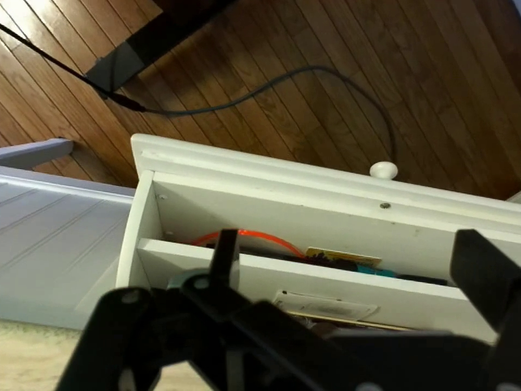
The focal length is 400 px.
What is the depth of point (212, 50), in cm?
115.0
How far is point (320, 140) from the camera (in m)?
1.23
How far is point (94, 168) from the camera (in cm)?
119.4
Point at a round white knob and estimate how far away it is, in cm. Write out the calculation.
Pixel: (385, 170)
Opposite edges: (370, 168), (397, 171)
Size in pixels = √((397 - 370)² + (171 - 168)²) = 27 px
True size ≈ 2.7 cm
Distance = focal length × true size / size in pixels = 400 × 2.7 / 27 = 40.0 cm
